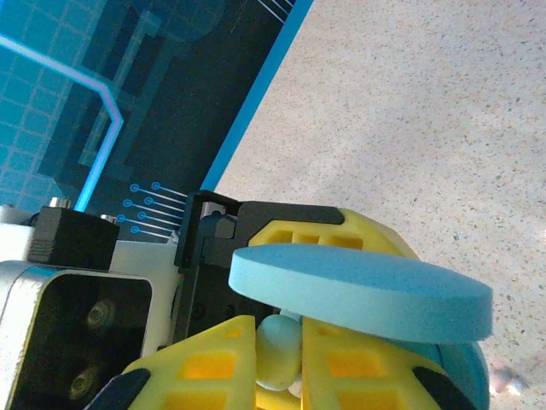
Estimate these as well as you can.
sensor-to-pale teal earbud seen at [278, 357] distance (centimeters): 7
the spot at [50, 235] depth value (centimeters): 9
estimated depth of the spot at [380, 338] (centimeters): 7
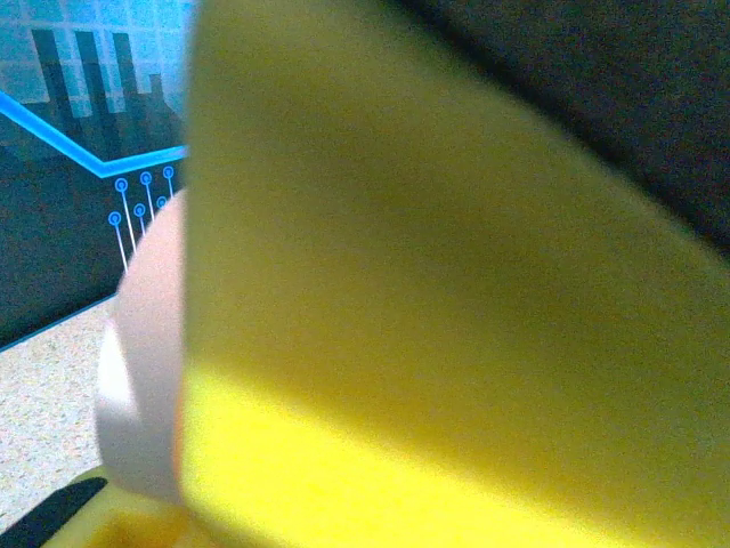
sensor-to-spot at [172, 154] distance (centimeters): 61
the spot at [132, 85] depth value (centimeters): 53
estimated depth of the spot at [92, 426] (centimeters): 38
